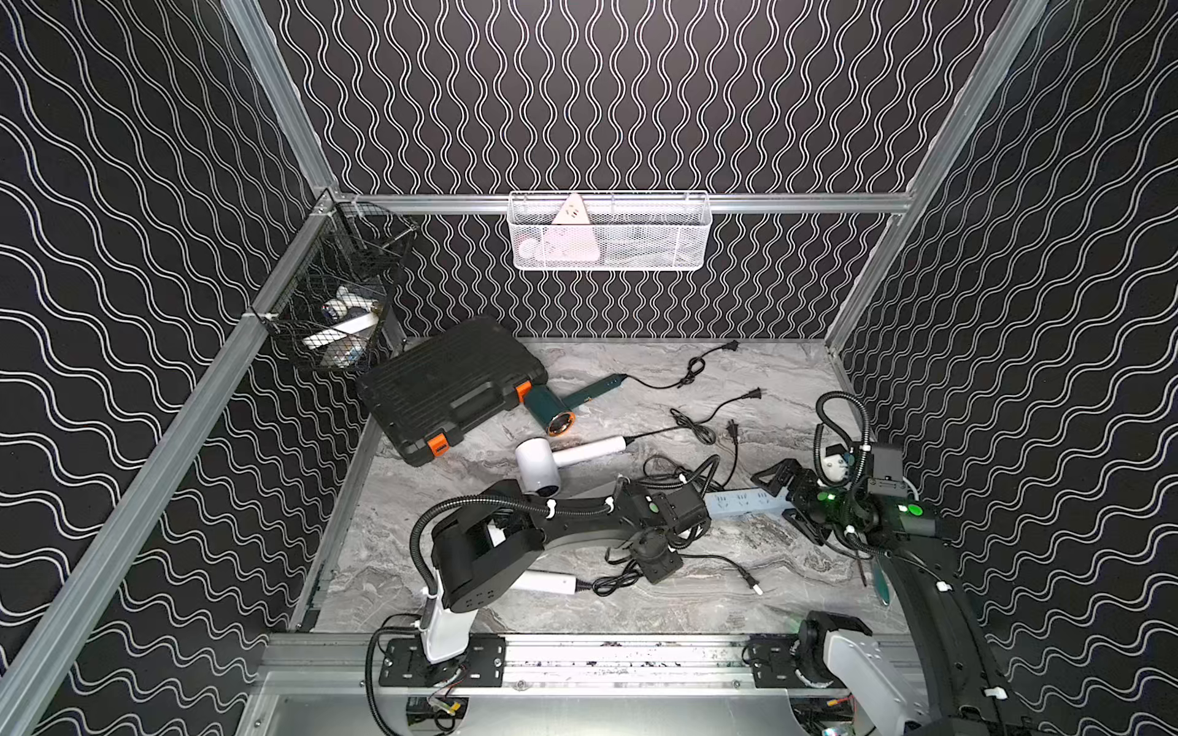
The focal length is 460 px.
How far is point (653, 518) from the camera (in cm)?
62.2
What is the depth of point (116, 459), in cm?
52.1
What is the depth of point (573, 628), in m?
0.79
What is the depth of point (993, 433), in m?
0.75
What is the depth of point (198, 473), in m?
0.64
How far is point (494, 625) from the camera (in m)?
0.80
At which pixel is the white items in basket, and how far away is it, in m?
(351, 319), 0.775 m
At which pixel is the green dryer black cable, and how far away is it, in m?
(696, 365), 1.174 m
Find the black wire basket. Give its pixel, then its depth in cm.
(326, 307), 85.4 cm
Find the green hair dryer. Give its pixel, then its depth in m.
(555, 413), 0.994 m
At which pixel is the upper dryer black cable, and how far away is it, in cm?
(700, 429), 103.7 cm
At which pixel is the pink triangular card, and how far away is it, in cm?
(570, 237), 87.4 cm
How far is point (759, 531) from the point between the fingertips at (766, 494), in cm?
14.4
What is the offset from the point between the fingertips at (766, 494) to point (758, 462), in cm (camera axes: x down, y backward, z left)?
-2.3, -20.2, -6.1
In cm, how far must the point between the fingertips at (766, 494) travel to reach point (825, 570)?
21.4
